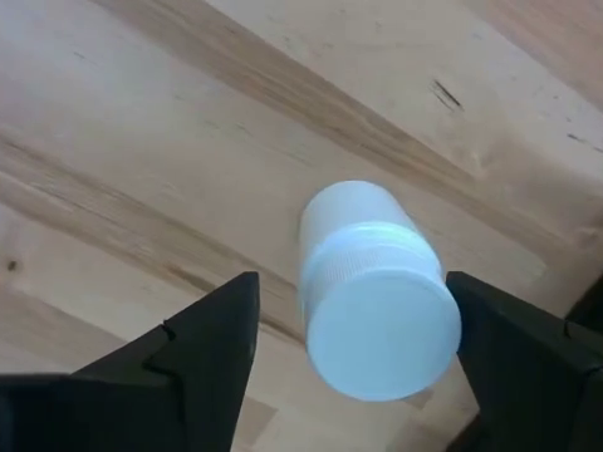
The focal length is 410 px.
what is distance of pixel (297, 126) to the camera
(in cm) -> Its depth is about 14.1 cm.
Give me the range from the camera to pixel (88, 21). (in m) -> Roughly 0.134 m.
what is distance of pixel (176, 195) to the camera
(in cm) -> That's 15.1 cm.
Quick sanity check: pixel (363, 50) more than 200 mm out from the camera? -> No
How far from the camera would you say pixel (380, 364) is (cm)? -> Around 8.9 cm.
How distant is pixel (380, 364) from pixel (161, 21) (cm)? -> 12.3 cm
